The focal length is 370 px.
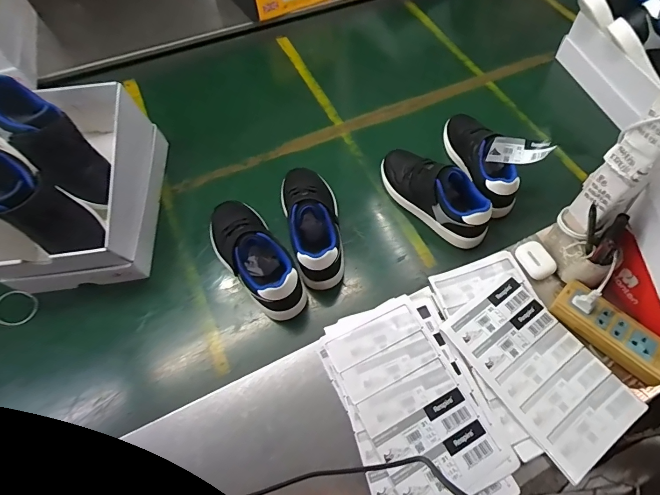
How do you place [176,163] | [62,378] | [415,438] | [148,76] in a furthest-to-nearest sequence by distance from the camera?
1. [148,76]
2. [176,163]
3. [62,378]
4. [415,438]

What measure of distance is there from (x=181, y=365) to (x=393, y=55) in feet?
3.179

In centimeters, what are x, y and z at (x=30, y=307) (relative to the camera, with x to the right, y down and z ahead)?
(-44.6, 9.2, 61.9)

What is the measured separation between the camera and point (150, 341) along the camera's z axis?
57.4 centimetres

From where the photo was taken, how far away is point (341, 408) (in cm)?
46.8

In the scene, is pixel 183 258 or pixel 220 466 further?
pixel 183 258

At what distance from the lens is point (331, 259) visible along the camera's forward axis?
20.79 inches

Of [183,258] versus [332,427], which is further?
[183,258]

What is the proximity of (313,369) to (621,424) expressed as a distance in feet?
1.288

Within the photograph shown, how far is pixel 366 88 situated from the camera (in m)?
1.103

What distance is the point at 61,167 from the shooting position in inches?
23.50

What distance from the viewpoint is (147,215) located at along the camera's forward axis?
24.71 inches

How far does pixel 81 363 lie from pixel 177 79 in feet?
2.007

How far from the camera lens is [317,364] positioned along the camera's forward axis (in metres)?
0.505

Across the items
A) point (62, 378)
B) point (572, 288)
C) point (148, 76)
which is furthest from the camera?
point (148, 76)

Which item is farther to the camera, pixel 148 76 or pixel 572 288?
pixel 148 76

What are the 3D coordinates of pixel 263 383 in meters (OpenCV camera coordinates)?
(-0.085, 0.181, 0.505)

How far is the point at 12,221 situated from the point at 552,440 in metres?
0.726

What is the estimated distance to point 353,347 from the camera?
49.5 centimetres

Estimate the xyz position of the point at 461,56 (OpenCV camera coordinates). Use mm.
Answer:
(303, -436, 817)

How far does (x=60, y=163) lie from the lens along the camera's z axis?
1.942 feet

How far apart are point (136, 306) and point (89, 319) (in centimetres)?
7.0

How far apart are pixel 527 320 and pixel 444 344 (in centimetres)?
12.2
